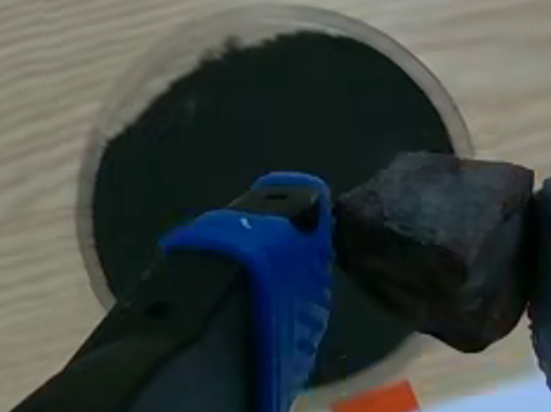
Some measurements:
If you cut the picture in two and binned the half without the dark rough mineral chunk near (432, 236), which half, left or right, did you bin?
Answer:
left
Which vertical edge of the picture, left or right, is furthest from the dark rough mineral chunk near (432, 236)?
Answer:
left
